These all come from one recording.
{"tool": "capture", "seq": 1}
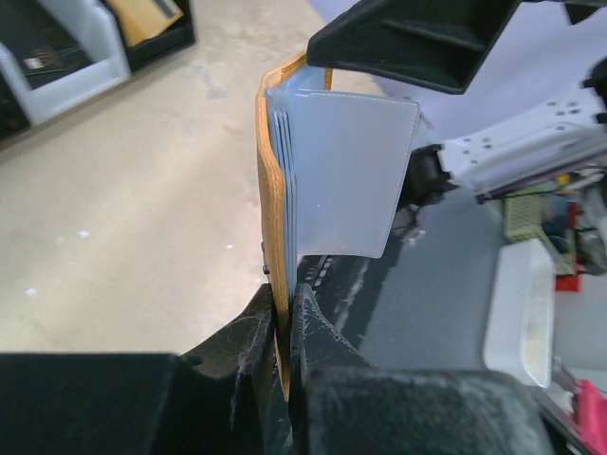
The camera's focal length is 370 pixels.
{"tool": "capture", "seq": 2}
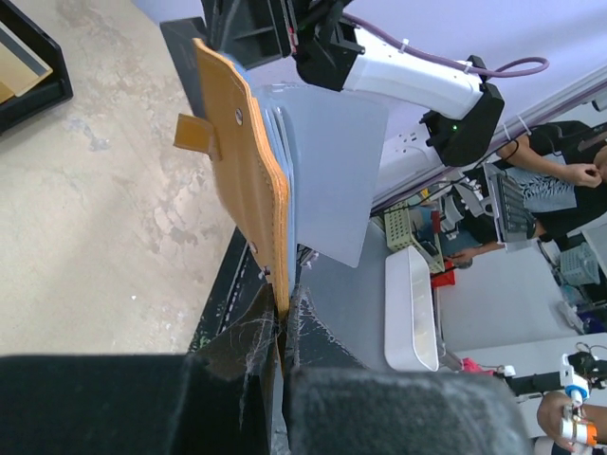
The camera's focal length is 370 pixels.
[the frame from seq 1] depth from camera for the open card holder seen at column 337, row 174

18.3 cm

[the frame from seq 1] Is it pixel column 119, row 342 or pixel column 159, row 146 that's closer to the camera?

pixel column 119, row 342

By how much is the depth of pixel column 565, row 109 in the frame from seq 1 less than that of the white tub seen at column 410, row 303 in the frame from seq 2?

41.2 cm

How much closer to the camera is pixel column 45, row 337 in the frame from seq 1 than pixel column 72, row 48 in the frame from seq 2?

22.5 cm

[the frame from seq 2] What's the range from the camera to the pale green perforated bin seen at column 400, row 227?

108.0 cm

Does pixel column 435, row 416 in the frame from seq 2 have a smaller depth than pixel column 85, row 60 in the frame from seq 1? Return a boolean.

true

